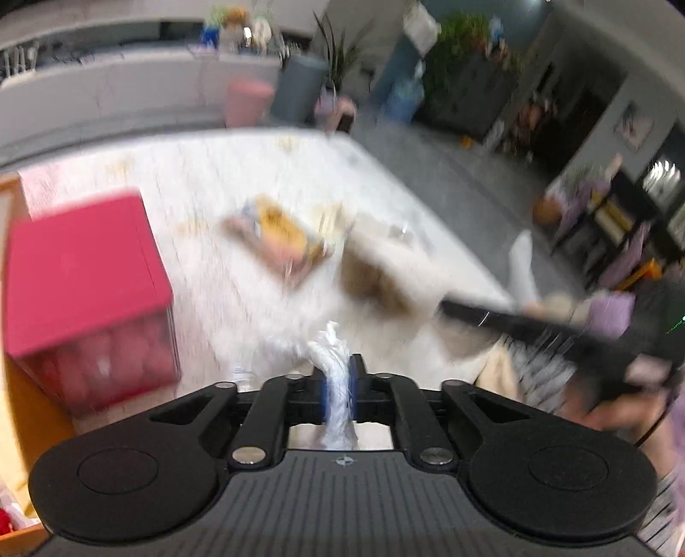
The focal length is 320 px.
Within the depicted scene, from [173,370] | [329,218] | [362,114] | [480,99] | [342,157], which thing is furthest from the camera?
[480,99]

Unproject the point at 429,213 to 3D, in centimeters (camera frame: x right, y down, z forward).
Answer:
(17.0, -15.1, 62.6)

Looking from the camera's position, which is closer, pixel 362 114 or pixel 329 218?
pixel 329 218

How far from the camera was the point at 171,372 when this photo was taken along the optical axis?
226mm

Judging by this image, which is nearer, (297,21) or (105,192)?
(105,192)

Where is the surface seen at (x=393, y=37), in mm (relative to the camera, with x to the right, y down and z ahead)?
(376, -1941, 1926)

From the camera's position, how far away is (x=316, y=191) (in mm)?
508

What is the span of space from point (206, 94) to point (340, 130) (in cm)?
75.4

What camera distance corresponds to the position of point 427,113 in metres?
2.623

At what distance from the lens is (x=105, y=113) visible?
104.6 centimetres

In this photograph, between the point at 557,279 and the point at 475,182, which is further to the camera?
the point at 475,182

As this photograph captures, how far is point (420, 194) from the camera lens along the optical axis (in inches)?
66.90

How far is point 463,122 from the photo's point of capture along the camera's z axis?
2.946m

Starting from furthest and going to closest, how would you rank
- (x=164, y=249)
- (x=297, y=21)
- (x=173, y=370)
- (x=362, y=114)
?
1. (x=362, y=114)
2. (x=297, y=21)
3. (x=164, y=249)
4. (x=173, y=370)

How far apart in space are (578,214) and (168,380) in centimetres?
262.4

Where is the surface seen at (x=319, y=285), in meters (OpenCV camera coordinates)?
(-0.030, -0.003, 0.380)

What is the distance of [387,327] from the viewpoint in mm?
379

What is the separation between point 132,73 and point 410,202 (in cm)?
142.9

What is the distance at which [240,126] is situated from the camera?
4.344 feet

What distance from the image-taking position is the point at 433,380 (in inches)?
13.91

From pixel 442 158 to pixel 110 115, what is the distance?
228.0 cm

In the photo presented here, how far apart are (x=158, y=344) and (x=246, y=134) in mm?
491

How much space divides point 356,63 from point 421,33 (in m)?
0.591
